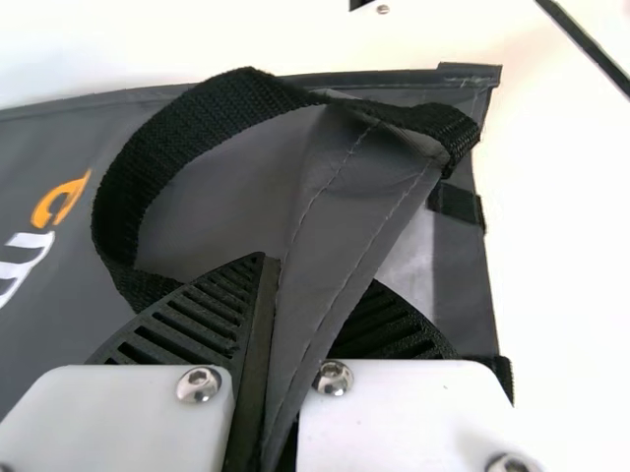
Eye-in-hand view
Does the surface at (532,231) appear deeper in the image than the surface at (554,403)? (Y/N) Y
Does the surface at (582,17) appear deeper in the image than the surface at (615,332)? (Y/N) Y
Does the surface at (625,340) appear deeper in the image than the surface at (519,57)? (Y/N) N
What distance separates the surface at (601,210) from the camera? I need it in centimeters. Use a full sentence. Looking through the camera, the surface at (601,210) is about 37.7 cm away.
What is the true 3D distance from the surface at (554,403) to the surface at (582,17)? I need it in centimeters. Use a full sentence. As the crow flies, the surface at (554,403) to the surface at (582,17) is 43.5 cm.
